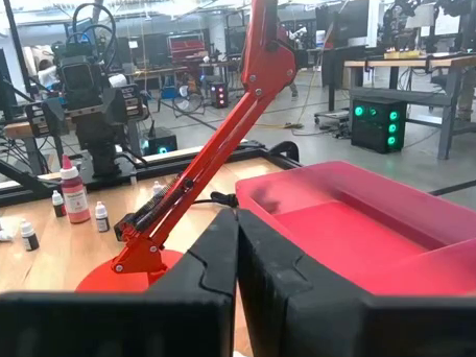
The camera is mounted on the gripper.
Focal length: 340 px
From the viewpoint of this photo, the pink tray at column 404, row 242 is 42 cm away.
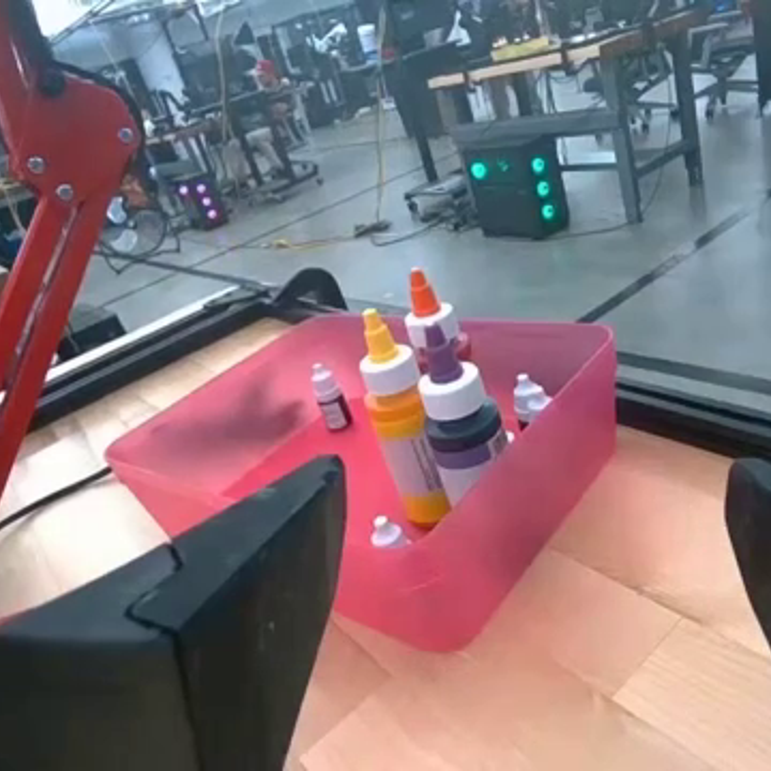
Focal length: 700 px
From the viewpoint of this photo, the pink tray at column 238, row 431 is 48 cm away.
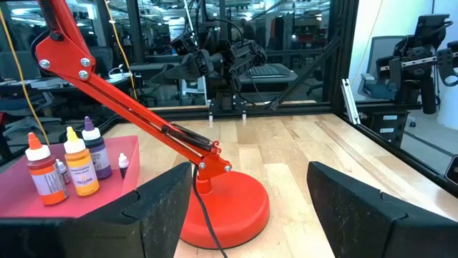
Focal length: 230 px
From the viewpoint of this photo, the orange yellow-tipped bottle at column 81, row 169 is 36 cm away.
